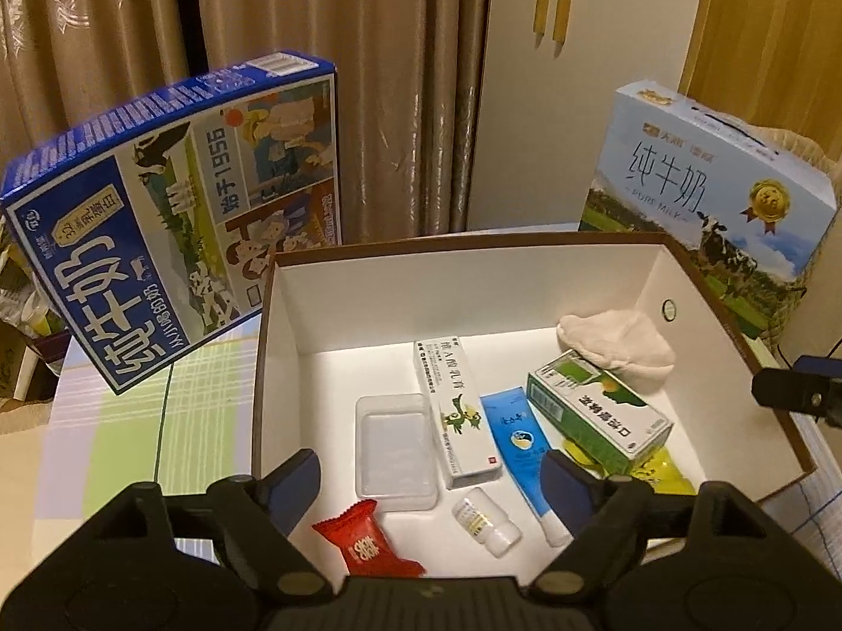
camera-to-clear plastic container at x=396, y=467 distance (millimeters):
325
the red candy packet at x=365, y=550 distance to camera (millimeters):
265
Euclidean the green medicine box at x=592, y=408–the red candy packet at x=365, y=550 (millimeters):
194
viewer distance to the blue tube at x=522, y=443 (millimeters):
339
